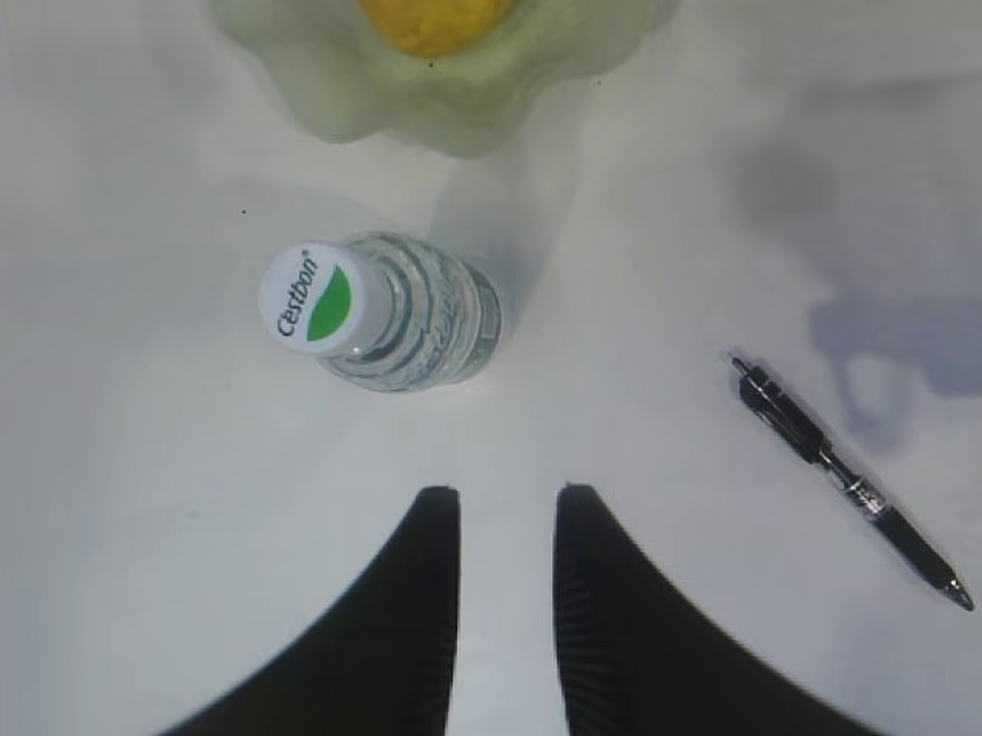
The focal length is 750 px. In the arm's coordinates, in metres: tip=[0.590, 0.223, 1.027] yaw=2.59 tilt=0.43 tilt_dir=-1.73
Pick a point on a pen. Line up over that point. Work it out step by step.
Pen: pixel (761, 394)
Where the gripper would land: (588, 424)
Gap right in the image ≈ 0.079 m
Gap up in the image ≈ 0.015 m
Image right, in the arm's axes = (cos(yaw), sin(yaw)) = (cos(2.59), sin(2.59)) = (-0.852, 0.524)
Image up, in the arm's axes = (-sin(yaw), cos(yaw)) = (-0.524, -0.852)
Move = gap right · image right + gap up · image up = 0.079 · (-0.852, 0.524) + 0.015 · (-0.524, -0.852) = (-0.075, 0.029) m
New position = tip + move = (0.590, 0.223) + (-0.075, 0.029) = (0.515, 0.252) m
Distance to move = √((-0.075)² + 0.029²) = 0.080 m
Already lined up (within 0.02 m)? 0.080 ≥ 0.02, so no
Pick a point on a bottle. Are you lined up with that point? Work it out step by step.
Bottle: pixel (393, 313)
Where the gripper would land: (588, 424)
Gap right in the image ≈ -0.050 m
Gap up in the image ≈ 0.043 m
Image right, in the arm's axes = (cos(yaw), sin(yaw)) = (cos(2.59), sin(2.59)) = (-0.852, 0.524)
Image up, in the arm's axes = (-sin(yaw), cos(yaw)) = (-0.524, -0.852)
Move = gap right · image right + gap up · image up = -0.050 · (-0.852, 0.524) + 0.043 · (-0.524, -0.852) = (0.020, -0.063) m
New position = tip + move = (0.590, 0.223) + (0.020, -0.063) = (0.610, 0.160) m
Distance to move = √(0.020² + (-0.063)²) = 0.066 m
Lined up (within 0.02 m)? 0.066 ≥ 0.02, so no
